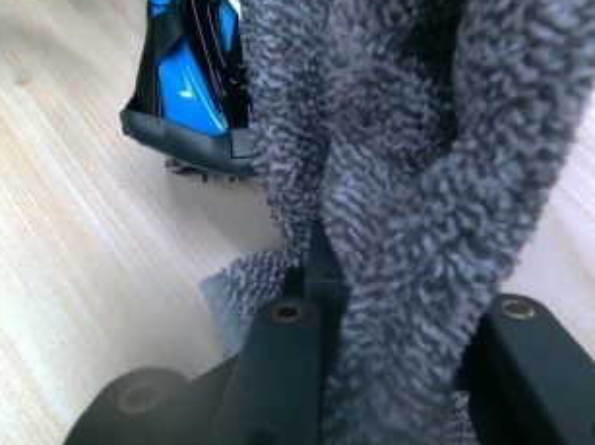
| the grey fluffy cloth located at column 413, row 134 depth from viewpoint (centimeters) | 7.3 |
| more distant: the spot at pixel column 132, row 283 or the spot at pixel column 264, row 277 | spot at pixel column 132, row 283 |
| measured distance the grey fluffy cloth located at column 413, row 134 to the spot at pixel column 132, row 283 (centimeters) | 9.2 |
